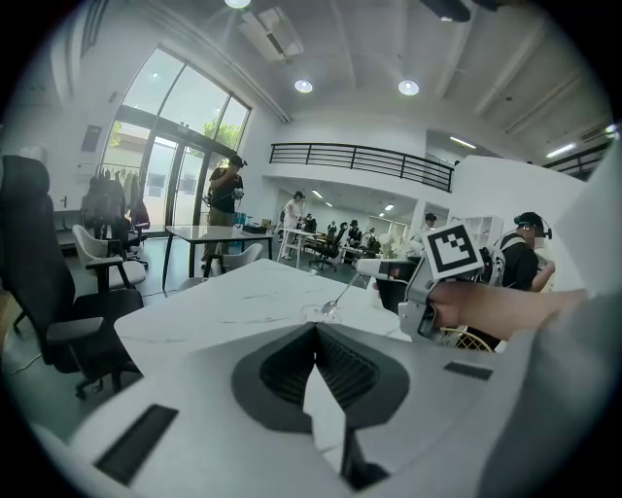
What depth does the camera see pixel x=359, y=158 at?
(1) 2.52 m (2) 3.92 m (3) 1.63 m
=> 2
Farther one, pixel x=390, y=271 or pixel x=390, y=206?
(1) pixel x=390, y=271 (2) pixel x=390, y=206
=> 2
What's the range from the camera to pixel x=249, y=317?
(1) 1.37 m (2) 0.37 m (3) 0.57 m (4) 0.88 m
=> 2
